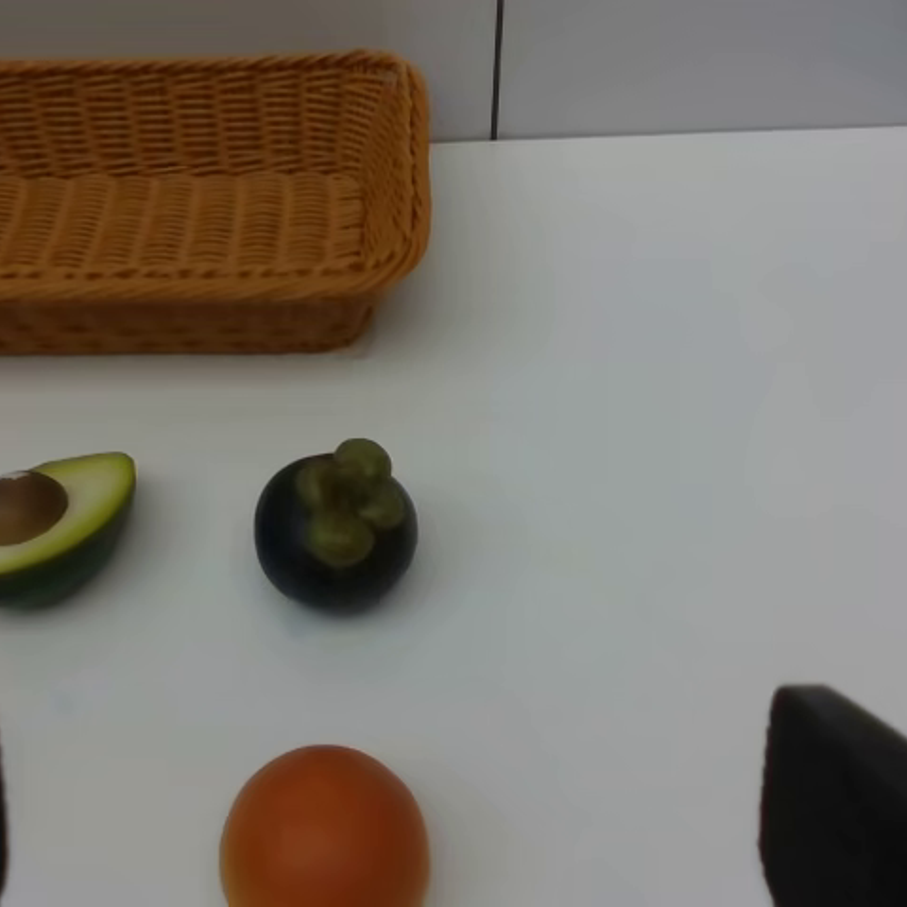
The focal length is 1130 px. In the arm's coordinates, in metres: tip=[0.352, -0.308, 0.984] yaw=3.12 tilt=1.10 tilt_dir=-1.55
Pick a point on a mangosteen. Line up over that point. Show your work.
Mangosteen: pixel (335, 524)
Spot straight below the gripper: below the image
Error right in the image ~ -0.023 m
Error up in the image ~ 0.197 m
Image right, in the arm's axes = (cos(yaw), sin(yaw)) = (cos(3.12), sin(3.12)) = (-1.000, 0.022)
Image up, in the arm's axes = (-sin(yaw), cos(yaw)) = (-0.022, -1.000)
Move = error right * image right + error up * image up = -0.023 * (-1.000, 0.022) + 0.197 * (-0.022, -1.000) = (0.019, -0.198) m
Goal = tip + move = (0.352, -0.308) + (0.019, -0.198) = (0.371, -0.506) m
Distance to move = sqrt(0.019**2 + (-0.198)**2) = 0.199 m
Lined up to begin with (within 0.02 m)? 0.199 >= 0.02, so no
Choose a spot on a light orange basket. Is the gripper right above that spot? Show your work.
Light orange basket: pixel (102, 312)
Spot straight below the gripper: below the image
Error right in the image ~ -0.133 m
Error up in the image ~ 0.342 m
Image right, in the arm's axes = (cos(yaw), sin(yaw)) = (cos(3.12), sin(3.12)) = (-1.000, 0.022)
Image up, in the arm's axes = (-sin(yaw), cos(yaw)) = (-0.022, -1.000)
Move = error right * image right + error up * image up = -0.133 * (-1.000, 0.022) + 0.342 * (-0.022, -1.000) = (0.125, -0.345) m
Goal = tip + move = (0.352, -0.308) + (0.125, -0.345) = (0.477, -0.653) m
Distance to move = sqrt(0.125**2 + (-0.345)**2) = 0.367 m
Lined up (within 0.02 m)? 0.367 >= 0.02, so no
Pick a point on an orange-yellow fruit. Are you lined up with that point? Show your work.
Orange-yellow fruit: pixel (320, 826)
Spot straight below the gripper: below the image
Error right in the image ~ -0.027 m
Error up in the image ~ 0.081 m
Image right, in the arm's axes = (cos(yaw), sin(yaw)) = (cos(3.12), sin(3.12)) = (-1.000, 0.022)
Image up, in the arm's axes = (-sin(yaw), cos(yaw)) = (-0.022, -1.000)
Move = error right * image right + error up * image up = -0.027 * (-1.000, 0.022) + 0.081 * (-0.022, -1.000) = (0.025, -0.082) m
Goal = tip + move = (0.352, -0.308) + (0.025, -0.082) = (0.377, -0.390) m
Distance to move = sqrt(0.025**2 + (-0.082)**2) = 0.086 m
Lined up (within 0.02 m)? 0.086 >= 0.02, so no
